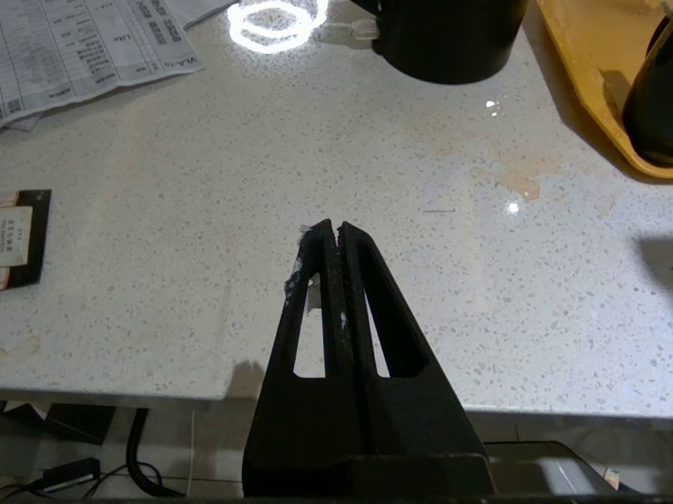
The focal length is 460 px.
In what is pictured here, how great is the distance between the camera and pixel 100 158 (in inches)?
14.59

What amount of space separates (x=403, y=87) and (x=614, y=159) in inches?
7.54

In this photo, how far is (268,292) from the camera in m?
0.316

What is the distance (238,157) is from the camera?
1.254 feet

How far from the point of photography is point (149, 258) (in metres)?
0.324

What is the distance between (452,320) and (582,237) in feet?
0.424

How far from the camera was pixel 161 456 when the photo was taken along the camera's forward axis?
3.325 feet

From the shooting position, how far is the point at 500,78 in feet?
1.506

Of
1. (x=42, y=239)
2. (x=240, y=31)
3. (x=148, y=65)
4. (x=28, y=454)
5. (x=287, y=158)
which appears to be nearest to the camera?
(x=42, y=239)

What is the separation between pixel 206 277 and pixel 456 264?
0.592 ft

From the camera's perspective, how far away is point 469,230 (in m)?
0.358

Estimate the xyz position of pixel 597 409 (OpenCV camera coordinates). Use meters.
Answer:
(0.160, 0.097, 0.293)

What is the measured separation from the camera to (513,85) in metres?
0.453

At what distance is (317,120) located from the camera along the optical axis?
0.413m

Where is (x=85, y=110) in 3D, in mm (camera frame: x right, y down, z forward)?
(-230, -130, 400)

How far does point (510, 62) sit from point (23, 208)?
0.463 metres

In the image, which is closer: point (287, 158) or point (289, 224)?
point (289, 224)

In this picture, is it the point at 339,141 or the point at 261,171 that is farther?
the point at 339,141

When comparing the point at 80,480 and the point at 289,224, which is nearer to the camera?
the point at 289,224

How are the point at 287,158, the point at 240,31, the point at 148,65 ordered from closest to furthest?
the point at 287,158
the point at 148,65
the point at 240,31

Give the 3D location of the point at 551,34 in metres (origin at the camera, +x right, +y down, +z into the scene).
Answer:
(0.204, -0.208, 0.455)

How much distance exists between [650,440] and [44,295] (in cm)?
129.3

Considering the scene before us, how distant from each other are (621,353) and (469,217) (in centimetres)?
13.5
